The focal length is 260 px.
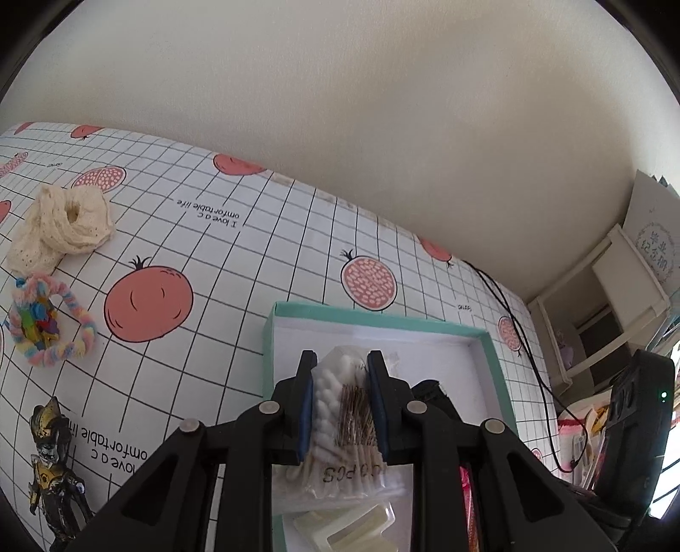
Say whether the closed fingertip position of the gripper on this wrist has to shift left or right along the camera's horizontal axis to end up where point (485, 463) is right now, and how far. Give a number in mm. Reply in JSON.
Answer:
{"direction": "right", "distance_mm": 44}

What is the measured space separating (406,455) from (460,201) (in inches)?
15.36

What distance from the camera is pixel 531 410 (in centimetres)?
26.6

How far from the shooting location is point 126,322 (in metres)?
0.131

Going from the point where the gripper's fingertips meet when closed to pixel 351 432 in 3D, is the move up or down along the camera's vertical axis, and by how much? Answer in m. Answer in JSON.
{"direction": "down", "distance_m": 0.022}

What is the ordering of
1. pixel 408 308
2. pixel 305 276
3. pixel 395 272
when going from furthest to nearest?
pixel 395 272 → pixel 408 308 → pixel 305 276

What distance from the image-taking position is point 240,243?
0.209 m

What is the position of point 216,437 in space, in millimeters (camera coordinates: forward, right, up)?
(69, -39, -47)

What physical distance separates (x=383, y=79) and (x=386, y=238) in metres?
0.209

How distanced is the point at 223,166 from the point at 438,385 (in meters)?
0.309

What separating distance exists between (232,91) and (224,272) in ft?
0.842

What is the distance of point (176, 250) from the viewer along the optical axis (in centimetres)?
17.7

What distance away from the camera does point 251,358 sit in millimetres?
162

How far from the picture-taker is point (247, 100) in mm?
255

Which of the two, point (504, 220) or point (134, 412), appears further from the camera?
point (504, 220)

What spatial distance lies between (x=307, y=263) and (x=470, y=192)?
11.39 inches

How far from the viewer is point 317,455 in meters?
0.089

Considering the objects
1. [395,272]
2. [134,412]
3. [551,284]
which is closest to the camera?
[134,412]

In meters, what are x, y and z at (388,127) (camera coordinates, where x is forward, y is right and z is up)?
(0.285, 0.068, 0.217)

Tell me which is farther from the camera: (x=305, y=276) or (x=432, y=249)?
(x=432, y=249)

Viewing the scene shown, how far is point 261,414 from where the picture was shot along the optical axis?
0.075 m

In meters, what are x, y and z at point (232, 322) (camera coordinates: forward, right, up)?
(0.170, -0.072, -0.020)

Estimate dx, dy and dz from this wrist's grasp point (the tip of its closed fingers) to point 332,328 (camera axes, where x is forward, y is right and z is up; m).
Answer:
(0.059, -0.003, 0.010)

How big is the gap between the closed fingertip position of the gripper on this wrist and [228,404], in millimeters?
73

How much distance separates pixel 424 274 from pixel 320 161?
0.677 ft

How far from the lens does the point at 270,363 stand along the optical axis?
0.482 feet

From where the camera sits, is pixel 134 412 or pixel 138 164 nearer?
pixel 134 412
